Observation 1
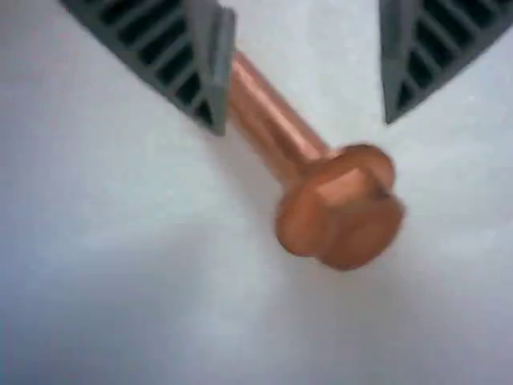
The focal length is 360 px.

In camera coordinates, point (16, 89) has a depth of 131 mm.
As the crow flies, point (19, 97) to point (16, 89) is 3 mm.
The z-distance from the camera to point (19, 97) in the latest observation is 132 mm.
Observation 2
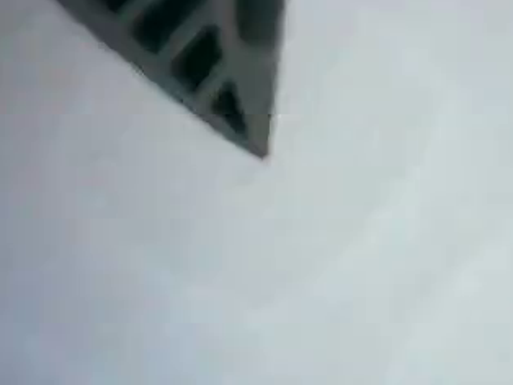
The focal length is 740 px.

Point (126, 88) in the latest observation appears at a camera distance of 207 mm.
